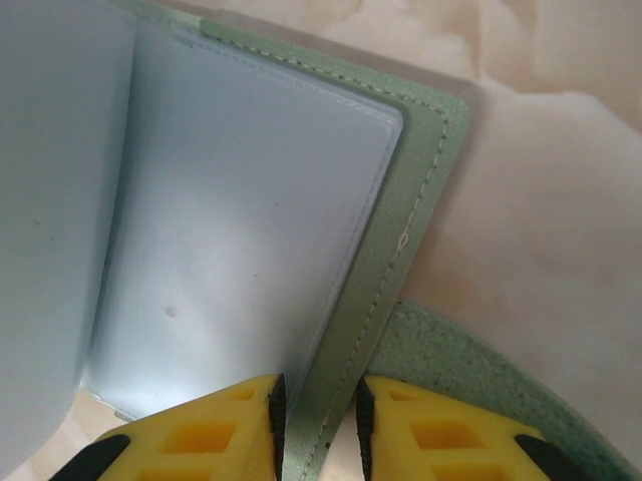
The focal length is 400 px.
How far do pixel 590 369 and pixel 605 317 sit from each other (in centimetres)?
1.1

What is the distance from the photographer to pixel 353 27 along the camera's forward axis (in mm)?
78

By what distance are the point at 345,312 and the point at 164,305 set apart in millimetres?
45

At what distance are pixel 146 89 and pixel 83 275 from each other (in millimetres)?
48

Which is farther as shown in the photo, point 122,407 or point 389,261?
point 122,407

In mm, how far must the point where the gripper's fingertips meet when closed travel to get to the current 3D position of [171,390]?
40

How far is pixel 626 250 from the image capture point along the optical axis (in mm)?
72

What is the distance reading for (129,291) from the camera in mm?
98

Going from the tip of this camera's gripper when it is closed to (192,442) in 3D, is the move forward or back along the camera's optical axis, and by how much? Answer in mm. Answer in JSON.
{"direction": "back", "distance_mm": 22}

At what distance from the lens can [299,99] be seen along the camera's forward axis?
8.0 centimetres

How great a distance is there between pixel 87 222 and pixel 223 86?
1.81 inches

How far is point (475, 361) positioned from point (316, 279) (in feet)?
0.121

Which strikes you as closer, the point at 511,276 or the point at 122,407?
the point at 511,276

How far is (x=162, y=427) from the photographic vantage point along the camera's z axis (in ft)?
0.220

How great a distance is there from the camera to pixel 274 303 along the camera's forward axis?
3.48 inches

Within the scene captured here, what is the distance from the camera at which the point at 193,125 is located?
0.282ft

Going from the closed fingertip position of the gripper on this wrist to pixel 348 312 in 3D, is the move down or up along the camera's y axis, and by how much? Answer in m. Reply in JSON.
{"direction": "up", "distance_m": 0.021}

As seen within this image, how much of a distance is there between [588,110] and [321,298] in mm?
61

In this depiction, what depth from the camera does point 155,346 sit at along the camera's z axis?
100mm

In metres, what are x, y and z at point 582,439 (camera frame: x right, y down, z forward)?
(0.053, 0.039, 0.079)

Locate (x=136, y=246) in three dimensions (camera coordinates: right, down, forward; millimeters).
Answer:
(-45, 0, 95)

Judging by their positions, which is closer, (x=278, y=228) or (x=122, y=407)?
(x=278, y=228)

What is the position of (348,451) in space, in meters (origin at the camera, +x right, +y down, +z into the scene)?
(0.007, 0.049, 0.093)

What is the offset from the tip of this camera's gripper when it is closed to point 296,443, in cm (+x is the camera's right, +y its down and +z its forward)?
(-0.7, 1.3, 0.2)

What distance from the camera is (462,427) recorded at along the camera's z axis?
0.070 meters
